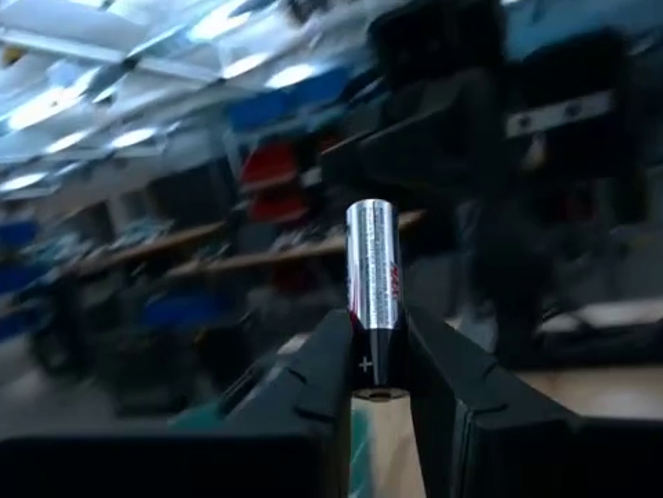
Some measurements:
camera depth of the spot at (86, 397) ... 3.23 m
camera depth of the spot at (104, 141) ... 4.56 m
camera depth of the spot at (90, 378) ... 3.53 m
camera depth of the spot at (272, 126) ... 3.65 m
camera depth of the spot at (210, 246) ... 3.41 m
